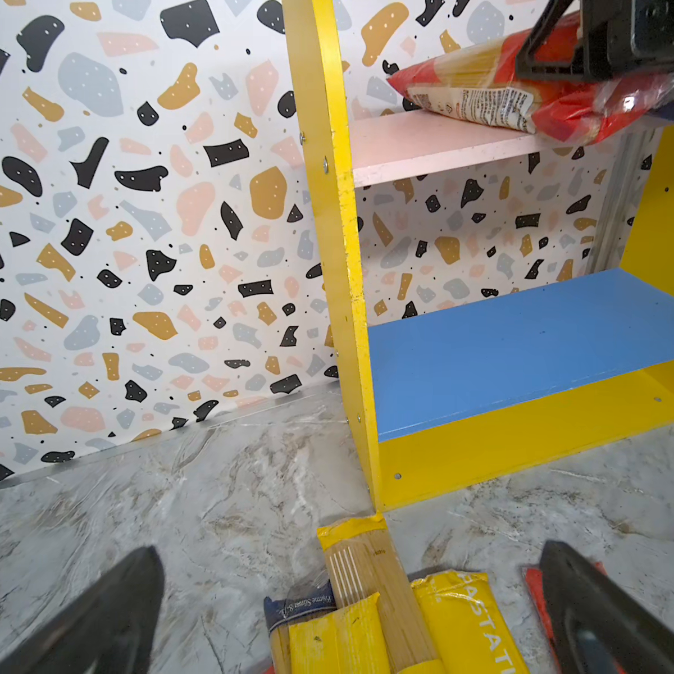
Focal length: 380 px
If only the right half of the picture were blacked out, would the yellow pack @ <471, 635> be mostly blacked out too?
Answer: Yes.
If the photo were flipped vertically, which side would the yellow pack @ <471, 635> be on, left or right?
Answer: Right.
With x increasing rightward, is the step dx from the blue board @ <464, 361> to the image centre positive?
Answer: No.
